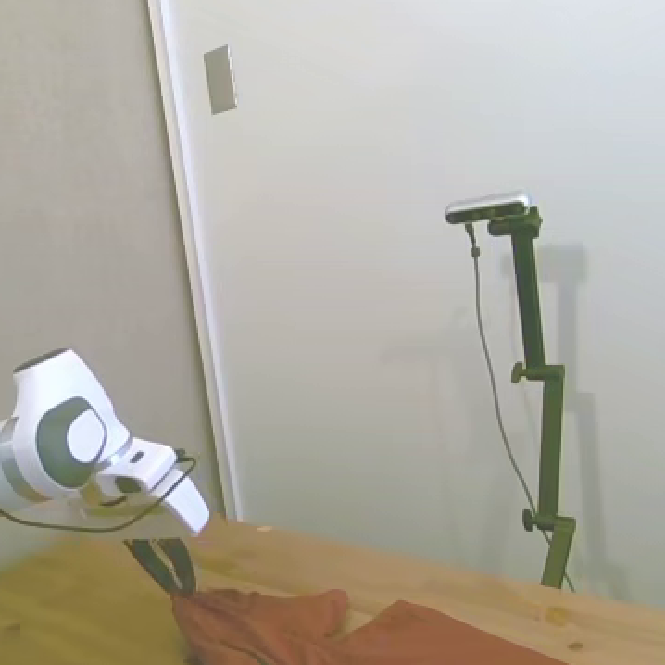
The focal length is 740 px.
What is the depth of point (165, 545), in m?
0.905
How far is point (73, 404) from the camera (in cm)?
77.9
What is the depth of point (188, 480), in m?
0.856
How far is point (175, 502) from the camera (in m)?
0.833
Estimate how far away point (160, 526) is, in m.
0.875
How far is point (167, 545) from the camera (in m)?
0.905
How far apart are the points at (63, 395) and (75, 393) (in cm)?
1.7
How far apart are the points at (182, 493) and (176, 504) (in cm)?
1.6
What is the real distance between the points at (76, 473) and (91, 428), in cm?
5.5
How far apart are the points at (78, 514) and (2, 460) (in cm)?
21.6
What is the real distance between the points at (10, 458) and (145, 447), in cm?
17.5
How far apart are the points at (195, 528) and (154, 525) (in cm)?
6.0
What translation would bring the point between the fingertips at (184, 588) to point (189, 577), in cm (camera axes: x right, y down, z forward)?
0.9, -1.8, -1.7
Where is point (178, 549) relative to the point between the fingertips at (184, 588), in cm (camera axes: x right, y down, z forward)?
-0.3, -5.7, -3.7
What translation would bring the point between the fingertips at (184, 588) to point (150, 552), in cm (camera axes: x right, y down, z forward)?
-4.0, -5.0, -2.6
